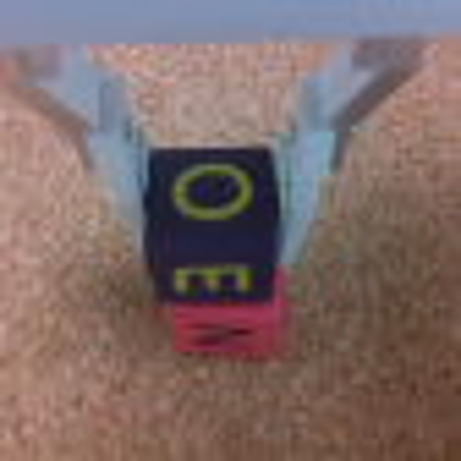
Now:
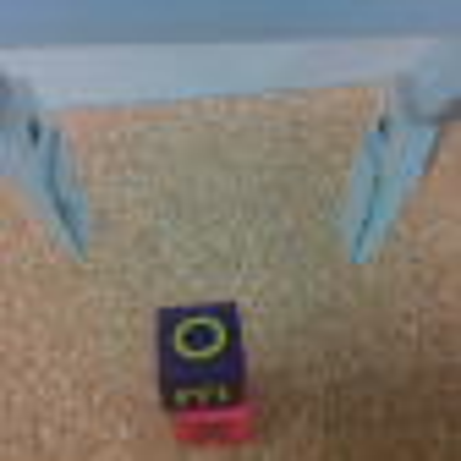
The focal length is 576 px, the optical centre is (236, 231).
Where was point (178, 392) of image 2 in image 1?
[177, 270]
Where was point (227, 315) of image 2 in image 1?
[257, 163]
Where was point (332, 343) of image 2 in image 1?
[393, 238]
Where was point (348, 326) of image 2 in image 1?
[417, 219]
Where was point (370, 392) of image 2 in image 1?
[445, 304]
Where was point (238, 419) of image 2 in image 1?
[263, 323]
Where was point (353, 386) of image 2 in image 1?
[422, 296]
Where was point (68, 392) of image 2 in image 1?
[34, 278]
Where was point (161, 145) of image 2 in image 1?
out of view
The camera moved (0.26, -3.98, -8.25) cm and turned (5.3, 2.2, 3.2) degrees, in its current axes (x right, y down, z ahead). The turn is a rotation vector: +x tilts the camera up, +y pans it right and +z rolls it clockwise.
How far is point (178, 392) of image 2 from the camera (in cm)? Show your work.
Same point in image 1: (177, 270)
Lens distortion: small
Corrected for the turn = (177, 270) rotated by (-5.3, -2.2, -3.2) degrees = (158, 328)
Shift in y = 328 - 392 = -64 px
Pixels from centre = 328 - 231 = 97 px
Depth = (focal length × move down - pixels from centre × move ahead) / shift = (576 × (-3.98) - 97 × (-8.25)) / (-64) = (-2292.48 - (-800.25)) / (-64) = -1492.23 / (-64) = 23.3 cm
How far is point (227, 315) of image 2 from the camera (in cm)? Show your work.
Same point in image 1: (257, 163)
Lens distortion: small
Corrected for the turn = (257, 163) rotated by (-5.3, -2.2, -3.2) degrees = (232, 216)
Shift in y = 216 - 315 = -99 px
Pixels from centre = 216 - 231 = -15 px
Depth = (focal length × move down - pixels from centre × move ahead) / shift = (576 × (-3.98) - (-15) × (-8.25)) / (-99) = (-2292.48 - 123.75) / (-99) = -2416.23 / (-99) = 24.4 cm
